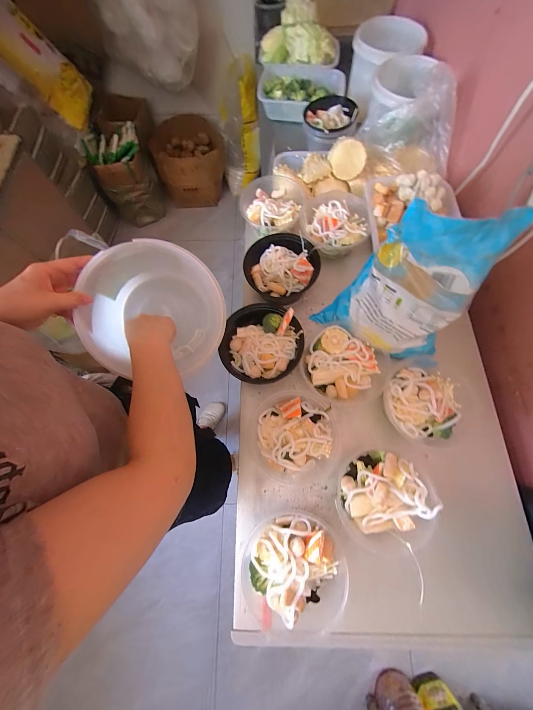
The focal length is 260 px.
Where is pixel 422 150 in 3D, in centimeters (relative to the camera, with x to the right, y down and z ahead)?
(43.2, -56.9, 71.5)

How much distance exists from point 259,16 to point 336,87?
56.3 centimetres

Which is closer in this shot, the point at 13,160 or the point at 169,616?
the point at 13,160

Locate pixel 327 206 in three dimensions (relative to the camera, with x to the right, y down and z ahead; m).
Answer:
(0.153, -0.369, 0.640)

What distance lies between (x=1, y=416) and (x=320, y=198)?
0.729 m

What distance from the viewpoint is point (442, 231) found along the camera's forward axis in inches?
13.66

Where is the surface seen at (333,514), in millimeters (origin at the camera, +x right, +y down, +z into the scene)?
(124, 297, 479)

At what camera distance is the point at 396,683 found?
40.28 inches

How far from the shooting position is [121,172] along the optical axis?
5.458 feet

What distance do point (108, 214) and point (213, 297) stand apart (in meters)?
1.805

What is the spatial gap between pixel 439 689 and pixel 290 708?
0.603 m

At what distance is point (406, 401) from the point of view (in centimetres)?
47.4

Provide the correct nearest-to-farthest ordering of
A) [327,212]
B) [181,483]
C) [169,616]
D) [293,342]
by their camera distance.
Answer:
[181,483]
[293,342]
[327,212]
[169,616]

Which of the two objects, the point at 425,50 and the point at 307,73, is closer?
the point at 425,50

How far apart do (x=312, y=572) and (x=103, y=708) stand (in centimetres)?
148.8

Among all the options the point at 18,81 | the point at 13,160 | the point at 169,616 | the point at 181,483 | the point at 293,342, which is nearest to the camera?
the point at 181,483

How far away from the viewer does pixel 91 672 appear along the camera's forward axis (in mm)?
1080

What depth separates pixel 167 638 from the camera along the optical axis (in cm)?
113.2

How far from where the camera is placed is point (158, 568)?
1.195 m

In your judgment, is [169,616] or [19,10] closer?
[169,616]

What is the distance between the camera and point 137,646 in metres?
1.118

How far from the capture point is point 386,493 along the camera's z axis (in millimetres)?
421

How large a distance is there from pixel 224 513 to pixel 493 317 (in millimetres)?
1318
